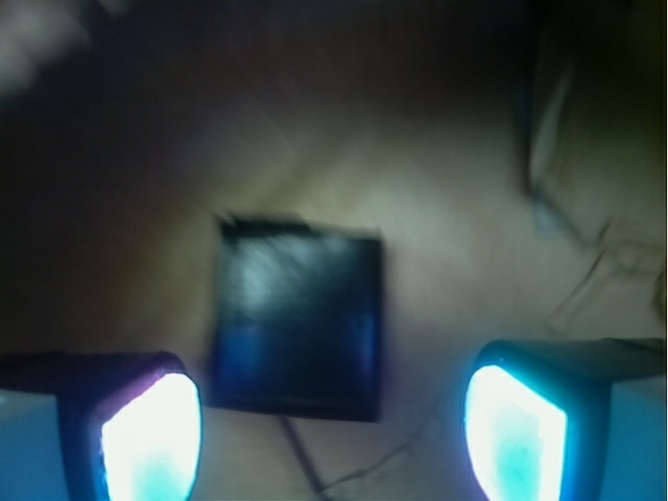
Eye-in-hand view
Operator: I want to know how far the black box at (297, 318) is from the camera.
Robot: Around 9.4 centimeters.
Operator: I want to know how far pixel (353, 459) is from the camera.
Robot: Around 9.4 centimeters.
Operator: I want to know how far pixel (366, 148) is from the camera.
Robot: Around 10.1 centimeters.
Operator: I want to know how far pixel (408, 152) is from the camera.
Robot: Around 10.0 centimeters.
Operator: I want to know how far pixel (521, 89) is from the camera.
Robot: Around 9.4 centimeters.
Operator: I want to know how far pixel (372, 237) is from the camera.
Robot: Around 9.4 centimeters.
